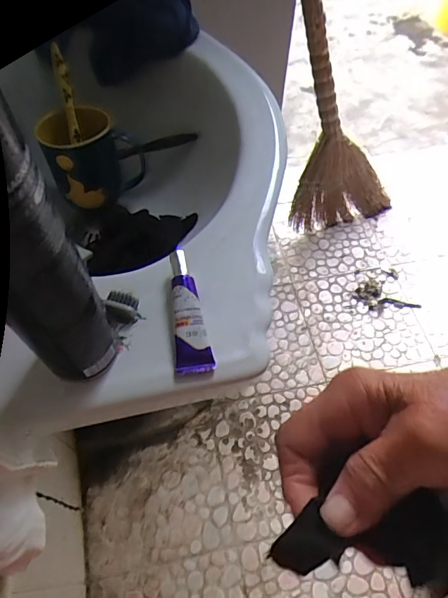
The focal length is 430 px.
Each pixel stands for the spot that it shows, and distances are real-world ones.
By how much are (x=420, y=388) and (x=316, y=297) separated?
101.9 cm

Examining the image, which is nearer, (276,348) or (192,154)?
(192,154)

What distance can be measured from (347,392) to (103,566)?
893 millimetres

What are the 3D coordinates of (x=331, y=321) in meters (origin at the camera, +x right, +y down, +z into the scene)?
(0.293, 0.060, 1.185)

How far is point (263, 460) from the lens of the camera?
0.990 m

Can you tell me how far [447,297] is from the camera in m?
1.233

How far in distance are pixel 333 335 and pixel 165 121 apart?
2.465ft

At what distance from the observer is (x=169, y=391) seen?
30.4 centimetres

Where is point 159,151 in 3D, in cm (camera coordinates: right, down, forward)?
(-8.4, -19.2, 56.7)

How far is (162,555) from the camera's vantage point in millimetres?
887

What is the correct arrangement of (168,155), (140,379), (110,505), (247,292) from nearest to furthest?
(140,379) → (247,292) → (168,155) → (110,505)

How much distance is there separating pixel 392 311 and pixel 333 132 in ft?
1.653

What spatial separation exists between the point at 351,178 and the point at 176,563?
1.071 metres

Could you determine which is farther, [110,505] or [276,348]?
[276,348]

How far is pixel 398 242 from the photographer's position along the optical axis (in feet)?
4.363

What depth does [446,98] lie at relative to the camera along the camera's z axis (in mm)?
1984

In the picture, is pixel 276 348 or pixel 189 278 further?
pixel 276 348

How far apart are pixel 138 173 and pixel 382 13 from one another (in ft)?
7.280

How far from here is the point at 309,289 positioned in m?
1.238

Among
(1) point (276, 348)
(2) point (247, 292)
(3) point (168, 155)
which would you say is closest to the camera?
(2) point (247, 292)

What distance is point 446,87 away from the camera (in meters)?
2.055

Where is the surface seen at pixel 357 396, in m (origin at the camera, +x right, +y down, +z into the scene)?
(0.071, 0.052, 0.231)

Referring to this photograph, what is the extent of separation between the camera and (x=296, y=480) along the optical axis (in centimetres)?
23.5
